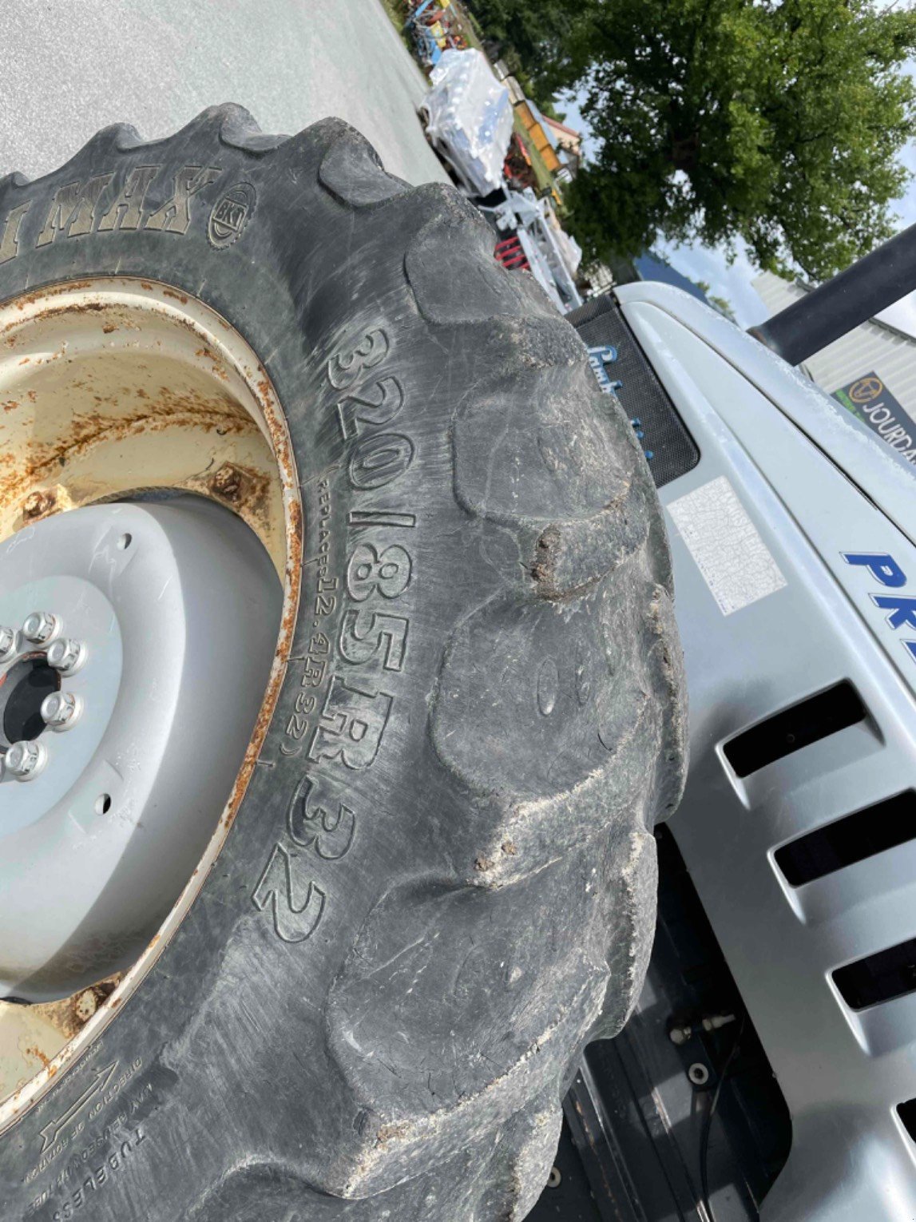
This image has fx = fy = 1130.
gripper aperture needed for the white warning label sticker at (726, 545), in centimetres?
8.0 centimetres
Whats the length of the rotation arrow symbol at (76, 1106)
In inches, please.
3.4 inches
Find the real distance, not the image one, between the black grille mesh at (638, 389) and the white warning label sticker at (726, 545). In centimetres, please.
35.1 centimetres
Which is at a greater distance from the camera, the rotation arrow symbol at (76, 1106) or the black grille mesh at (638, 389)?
the black grille mesh
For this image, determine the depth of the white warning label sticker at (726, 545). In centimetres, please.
131.0 centimetres
